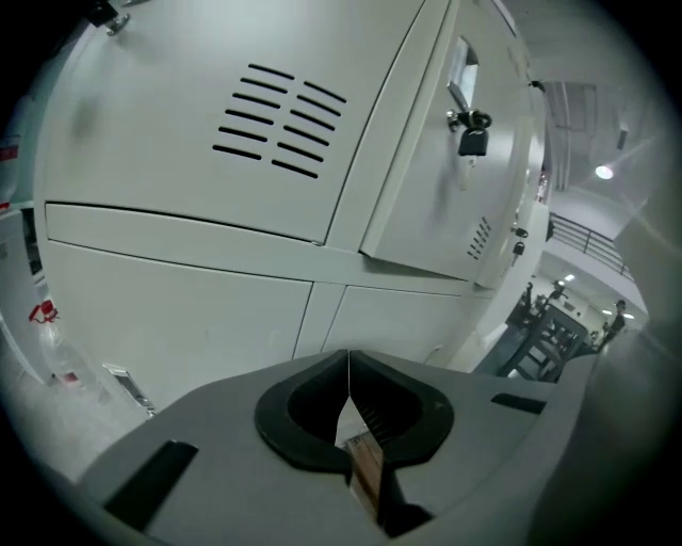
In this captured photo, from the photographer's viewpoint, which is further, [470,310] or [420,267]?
[470,310]

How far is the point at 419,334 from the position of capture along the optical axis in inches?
9.91

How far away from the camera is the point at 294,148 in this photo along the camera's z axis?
0.078 meters

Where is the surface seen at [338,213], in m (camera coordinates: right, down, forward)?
(-0.003, -0.040, 0.108)

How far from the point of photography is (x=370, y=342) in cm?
19.6

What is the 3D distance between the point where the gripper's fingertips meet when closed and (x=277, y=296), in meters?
0.068

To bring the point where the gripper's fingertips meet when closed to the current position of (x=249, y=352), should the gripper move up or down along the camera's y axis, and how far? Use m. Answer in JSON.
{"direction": "down", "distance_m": 0.022}

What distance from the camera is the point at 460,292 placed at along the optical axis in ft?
0.843

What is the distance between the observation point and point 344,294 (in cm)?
14.3

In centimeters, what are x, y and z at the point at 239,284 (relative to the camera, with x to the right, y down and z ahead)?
(-7.2, 0.9, 10.0)

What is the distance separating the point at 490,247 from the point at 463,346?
0.423m

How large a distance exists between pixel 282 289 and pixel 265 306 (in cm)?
2.0

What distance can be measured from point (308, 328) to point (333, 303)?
0.034 meters

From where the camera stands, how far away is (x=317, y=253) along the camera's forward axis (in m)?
0.115

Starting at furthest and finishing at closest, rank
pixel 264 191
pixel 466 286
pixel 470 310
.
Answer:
1. pixel 470 310
2. pixel 466 286
3. pixel 264 191

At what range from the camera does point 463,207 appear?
150 mm

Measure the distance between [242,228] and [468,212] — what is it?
22.7 cm

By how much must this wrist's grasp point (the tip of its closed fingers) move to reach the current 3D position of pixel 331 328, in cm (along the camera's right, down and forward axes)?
(-1.9, 0.4, 4.6)

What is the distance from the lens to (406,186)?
0.108 m

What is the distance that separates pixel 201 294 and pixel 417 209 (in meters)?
0.177

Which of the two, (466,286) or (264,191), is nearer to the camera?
(264,191)

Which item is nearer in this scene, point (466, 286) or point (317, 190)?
point (317, 190)

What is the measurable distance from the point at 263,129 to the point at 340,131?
0.046 m

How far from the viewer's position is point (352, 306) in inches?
6.02

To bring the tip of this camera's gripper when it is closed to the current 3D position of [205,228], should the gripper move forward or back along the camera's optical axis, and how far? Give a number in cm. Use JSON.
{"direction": "back", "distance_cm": 3.3}

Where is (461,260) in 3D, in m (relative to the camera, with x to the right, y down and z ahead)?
(0.169, -0.016, 0.200)

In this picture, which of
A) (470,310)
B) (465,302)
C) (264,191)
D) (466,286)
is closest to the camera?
(264,191)
